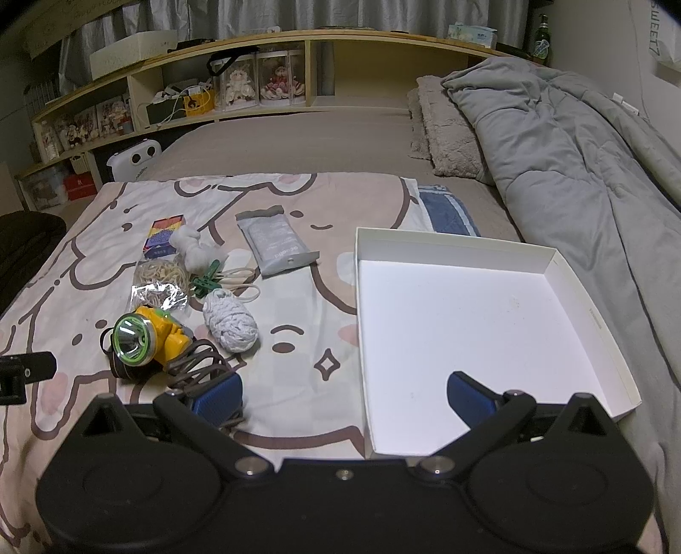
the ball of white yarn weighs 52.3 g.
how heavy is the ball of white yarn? 52.3 g
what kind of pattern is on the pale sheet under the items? cartoon faces with brown outlines
For this image, determine the depth of the grey duvet at x=575, y=149. Give it in cm. I'd estimate 49 cm.
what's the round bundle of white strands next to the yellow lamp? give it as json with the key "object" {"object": "ball of yarn"}
Assess if the empty white tray at x=549, y=264 is at a larger distance from the camera than the yellow headlamp at x=147, y=334. yes
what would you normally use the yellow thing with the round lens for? lighting your way in the dark
